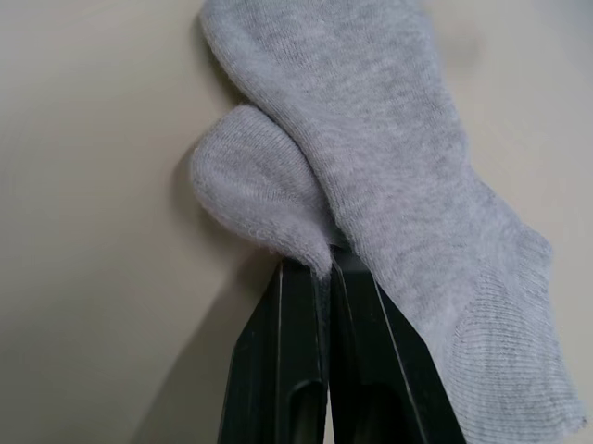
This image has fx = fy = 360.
What is the distance between pixel x=422, y=199 and pixel x=419, y=42, measured point to point?
[1] 5.9 inches
[2] 1.4 inches
[3] 3.7 inches
[4] 2.3 inches
4
If I'm looking through this camera, how far away is pixel x=463, y=379?
[1] 2.0 inches
[2] 17.5 inches
[3] 4.1 inches
[4] 8.5 inches
3
Next, the distance between pixel x=463, y=379 and pixel x=406, y=373.
[1] 0.7 inches
[2] 1.3 inches
[3] 0.4 inches
[4] 2.3 inches
4
Let me know the depth of pixel x=369, y=163.
[1] 5.6 inches
[2] 4.0 inches
[3] 2.8 inches
[4] 2.0 inches
2
Distance of pixel x=369, y=163 relative to pixel x=274, y=159?
[1] 2.2 inches
[2] 1.1 inches
2
Tell me how far into the scene pixel x=212, y=294 sits, measured from the camera.
[1] 2.1 inches
[2] 3.5 inches
[3] 6.0 inches
2
